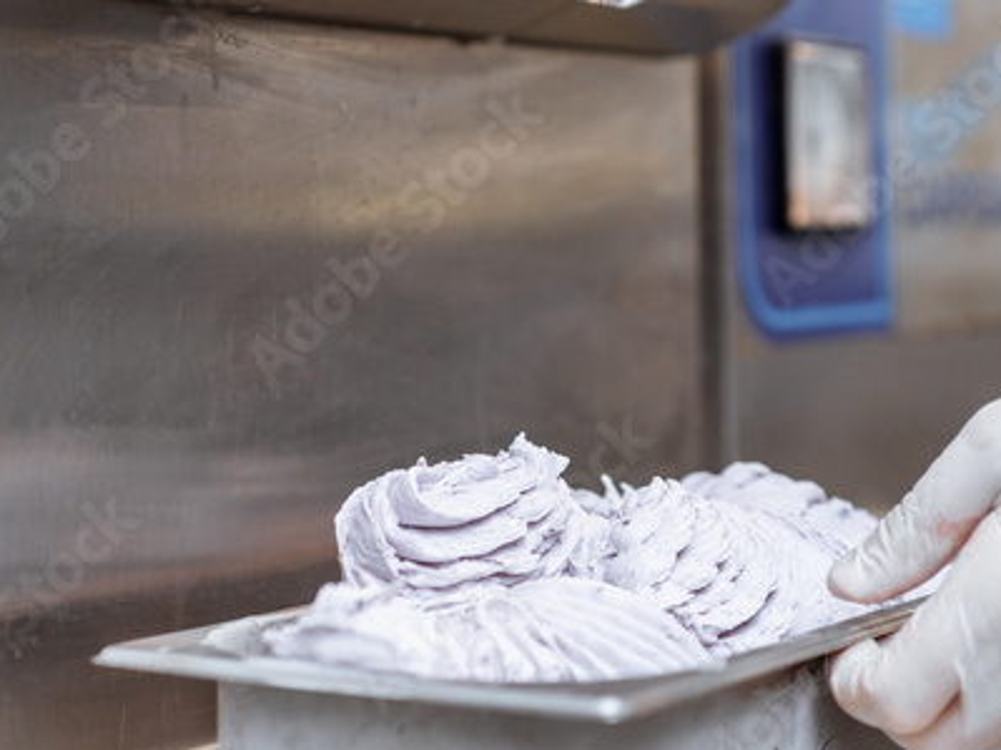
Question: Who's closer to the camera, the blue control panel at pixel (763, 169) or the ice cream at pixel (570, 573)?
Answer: The ice cream.

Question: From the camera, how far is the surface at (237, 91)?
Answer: About 1.06 m.

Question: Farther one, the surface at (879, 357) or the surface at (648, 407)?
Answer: The surface at (879, 357).

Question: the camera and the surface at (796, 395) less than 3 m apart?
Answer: Yes.

